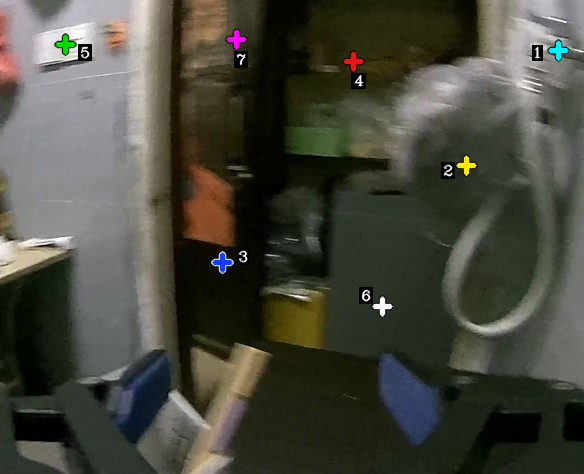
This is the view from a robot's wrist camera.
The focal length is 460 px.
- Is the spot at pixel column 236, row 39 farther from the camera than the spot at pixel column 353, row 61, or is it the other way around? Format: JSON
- {"result": "spot at pixel column 353, row 61"}
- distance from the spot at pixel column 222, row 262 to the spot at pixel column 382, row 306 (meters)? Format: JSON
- {"result_m": 0.80}
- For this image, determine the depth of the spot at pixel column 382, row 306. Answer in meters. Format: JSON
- {"result_m": 1.25}
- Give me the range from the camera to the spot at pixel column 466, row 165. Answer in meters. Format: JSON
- {"result_m": 0.62}
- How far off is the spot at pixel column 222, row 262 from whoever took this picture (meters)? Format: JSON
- {"result_m": 1.85}
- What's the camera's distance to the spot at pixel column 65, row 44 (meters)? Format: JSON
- {"result_m": 0.94}
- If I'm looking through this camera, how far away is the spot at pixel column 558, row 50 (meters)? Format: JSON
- {"result_m": 0.54}
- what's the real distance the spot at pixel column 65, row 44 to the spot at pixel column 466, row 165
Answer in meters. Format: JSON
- {"result_m": 0.92}
